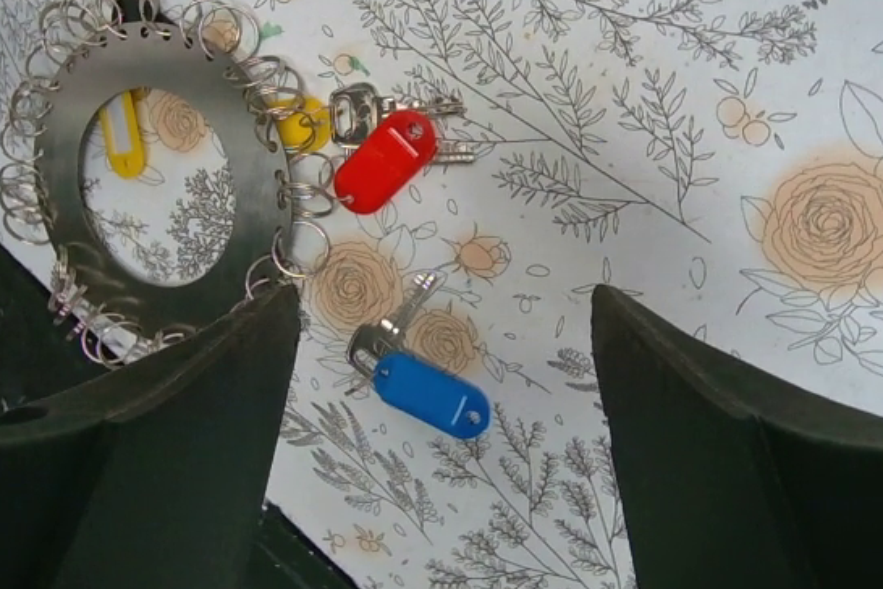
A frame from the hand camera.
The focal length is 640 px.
### After an up-down flip of the picture, where would the blue key @ (409,385) sit relative to the yellow tag @ (122,138): right or left?
Right

### If you packed items into a bag while scanning the picture left to right, would the blue key @ (409,385) go in after the yellow tag @ (122,138)?
Yes

### Reading the photo as a north-up map, which of the blue key @ (409,385) or the yellow tag @ (122,138) would you reach first when walking in from its southern edge?
The blue key

